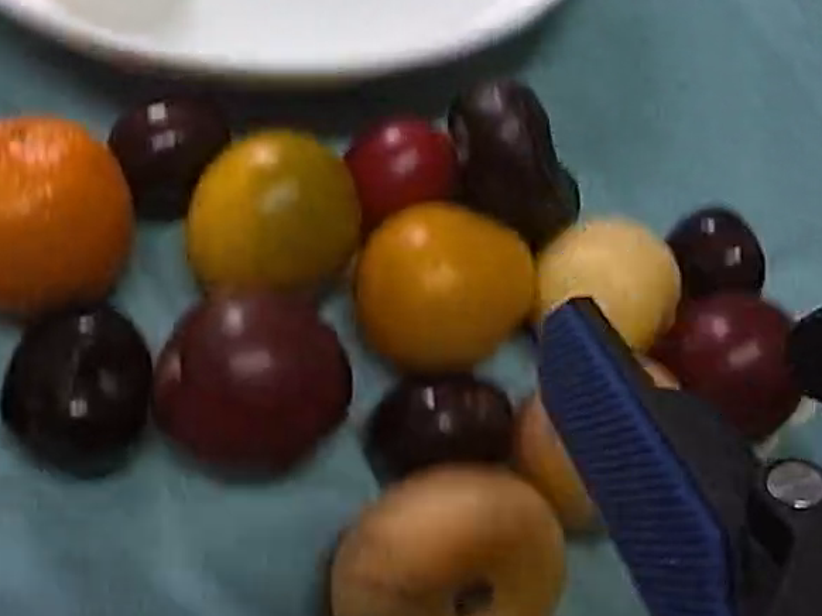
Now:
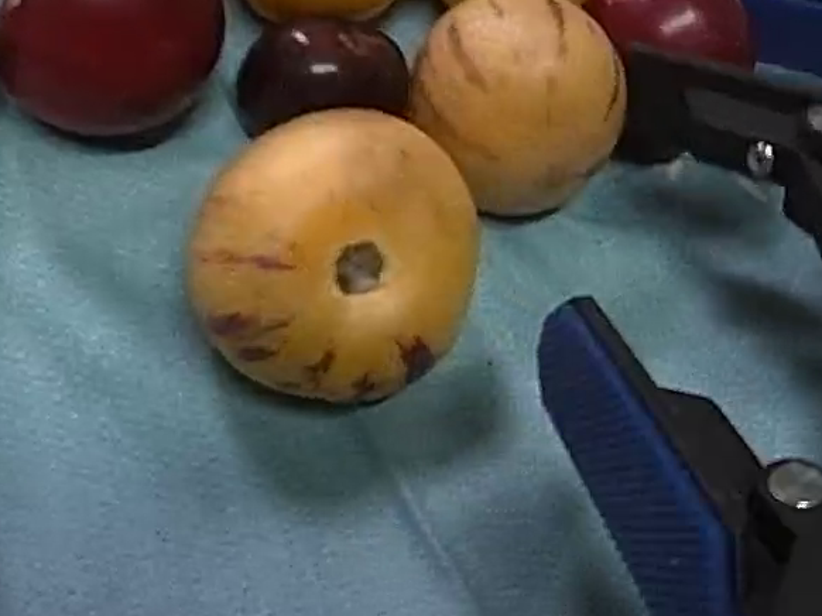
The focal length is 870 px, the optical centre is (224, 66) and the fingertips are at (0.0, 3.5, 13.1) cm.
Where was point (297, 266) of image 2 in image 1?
[425, 598]
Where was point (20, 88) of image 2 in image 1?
[175, 434]
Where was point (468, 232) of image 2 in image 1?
[559, 563]
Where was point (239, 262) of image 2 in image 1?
[376, 589]
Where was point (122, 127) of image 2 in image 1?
[265, 468]
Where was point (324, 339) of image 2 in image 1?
out of view
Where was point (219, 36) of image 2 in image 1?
[348, 389]
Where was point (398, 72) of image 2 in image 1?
[507, 423]
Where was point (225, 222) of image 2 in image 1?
[365, 558]
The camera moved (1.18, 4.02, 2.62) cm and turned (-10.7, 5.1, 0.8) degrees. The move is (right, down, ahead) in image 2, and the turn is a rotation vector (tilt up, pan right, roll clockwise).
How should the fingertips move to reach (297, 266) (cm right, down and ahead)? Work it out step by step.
Same point in image 1: (425, 598)
Lens distortion: too large to triangulate
Estimated depth ≈ 12.1 cm
Right of the camera = (x − centre x) × depth ÷ focal length = (297 − 224) × 12.1 ÷ 870 = 1.0 cm
Down from the camera = (y − centre y) × depth ÷ focal length = (266 − 66) × 12.1 ÷ 870 = 2.8 cm
From the fingertips = (right, down, depth) − fingertips = (1.0, 2.8, 12.1) − (0.0, 3.5, 13.1) = (1.0, -0.7, -1.0) cm
Between the fingers? yes
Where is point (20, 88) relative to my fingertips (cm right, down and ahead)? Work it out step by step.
Same point in image 1: (175, 434)
Lens distortion: too large to triangulate
Estimated depth ≈ 14.5 cm
Right of the camera = (x − centre x) × depth ÷ focal length = (20 − 224) × 14.5 ÷ 870 = -3.4 cm
Down from the camera = (y − centre y) × depth ÷ focal length = (88 − 66) × 14.5 ÷ 870 = 0.4 cm
From the fingertips = (right, down, depth) − fingertips = (-3.4, 0.4, 14.5) − (0.0, 3.5, 13.1) = (-3.4, -3.1, 1.4) cm
Between the fingers? no
